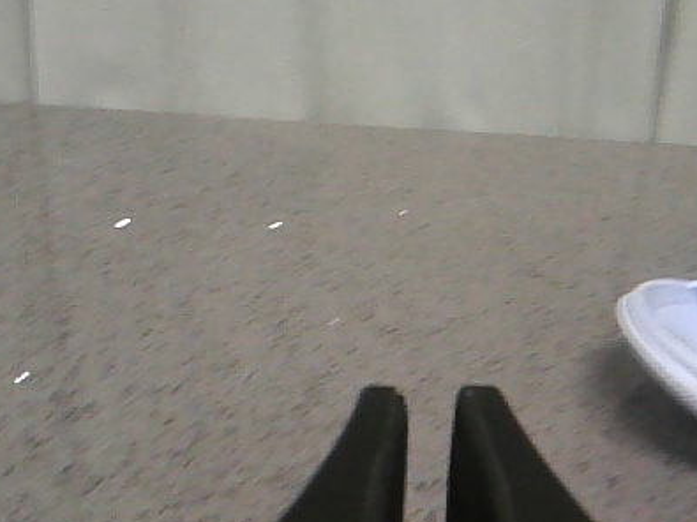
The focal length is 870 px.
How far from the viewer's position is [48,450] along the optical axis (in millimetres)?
284

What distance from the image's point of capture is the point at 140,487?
0.886 feet

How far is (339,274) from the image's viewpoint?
0.404 m

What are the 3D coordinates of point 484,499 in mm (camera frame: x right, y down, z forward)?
(13, 23, 86)

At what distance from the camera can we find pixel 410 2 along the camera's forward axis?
59.2 cm

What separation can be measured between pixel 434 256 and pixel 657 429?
15.3 cm

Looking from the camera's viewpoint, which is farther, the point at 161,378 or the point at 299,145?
the point at 299,145

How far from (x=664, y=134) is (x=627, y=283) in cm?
27.0

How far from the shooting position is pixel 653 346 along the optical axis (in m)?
0.280

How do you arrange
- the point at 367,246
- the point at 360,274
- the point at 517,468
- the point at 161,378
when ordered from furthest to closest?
the point at 367,246 → the point at 360,274 → the point at 161,378 → the point at 517,468

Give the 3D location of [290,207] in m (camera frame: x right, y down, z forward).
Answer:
(-0.031, -0.029, 0.474)

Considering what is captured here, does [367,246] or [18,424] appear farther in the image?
[367,246]

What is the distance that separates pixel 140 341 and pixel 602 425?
0.572ft

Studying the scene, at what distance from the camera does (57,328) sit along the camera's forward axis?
0.348m

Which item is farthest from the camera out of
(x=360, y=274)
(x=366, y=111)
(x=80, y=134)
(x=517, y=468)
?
(x=366, y=111)

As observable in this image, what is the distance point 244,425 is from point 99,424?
0.150 ft

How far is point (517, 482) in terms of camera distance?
0.289 feet

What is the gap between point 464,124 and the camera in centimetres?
63.2

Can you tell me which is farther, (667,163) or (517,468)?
(667,163)

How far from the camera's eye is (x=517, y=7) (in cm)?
59.3

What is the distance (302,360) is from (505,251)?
0.480ft

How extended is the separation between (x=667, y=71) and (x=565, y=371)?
365 millimetres

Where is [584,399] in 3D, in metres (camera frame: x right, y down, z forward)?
(0.087, 0.051, 0.319)
